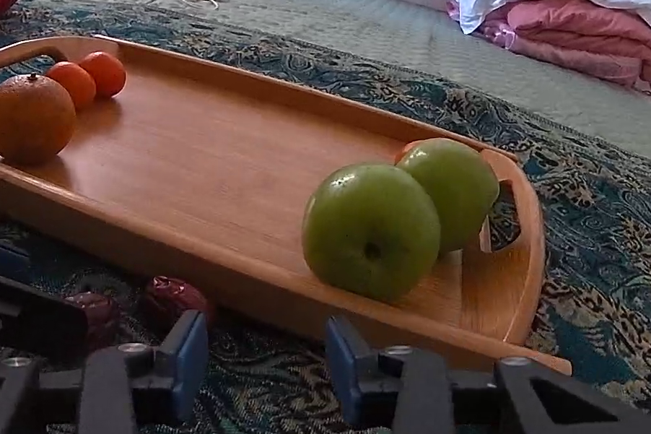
If the image is cropped to the columns between its left edge and the brownish-orange fruit at (29, 115)'s center, is the green apple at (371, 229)'s center inside the crop? No.
In the camera image, which way does the gripper travel when it goes straight from the brownish-orange fruit at (29, 115) over to the green apple: left or right? Right.
Should a centred tool travel away from or towards the right side of the frame to grab the wooden tray at (190, 178)? Away from.
If rows were numbered upward starting from the bottom edge, which of the brownish-orange fruit at (29, 115) or the green apple would be in a higher-numbered row? The brownish-orange fruit.
